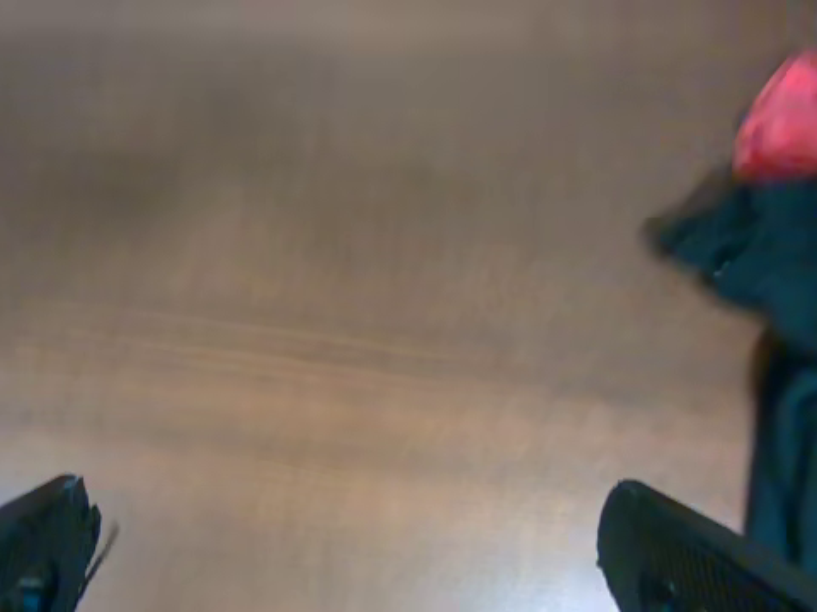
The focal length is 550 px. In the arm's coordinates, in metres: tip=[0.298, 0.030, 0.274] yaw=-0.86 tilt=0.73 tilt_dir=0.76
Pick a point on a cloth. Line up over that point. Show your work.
Cloth: pixel (787, 249)
Where the gripper would land: (367, 482)
Offset right in the image: about 0.262 m
Offset up in the image: about 0.141 m
Image right, in the arm's axes = (cos(yaw), sin(yaw)) = (cos(-0.86), sin(-0.86)) = (0.652, -0.758)
Image up, in the arm's axes = (-sin(yaw), cos(yaw)) = (0.758, 0.652)
Move = offset right * image right + offset up * image up = 0.262 * (0.652, -0.758) + 0.141 * (0.758, 0.652) = (0.278, -0.107) m
New position = tip + move = (0.298, 0.030) + (0.278, -0.107) = (0.576, -0.077) m
Length of the move = sqrt(0.278^2 + (-0.107)^2) = 0.298 m
Lined up before moving (within 0.02 m)? 0.298 >= 0.02, so no
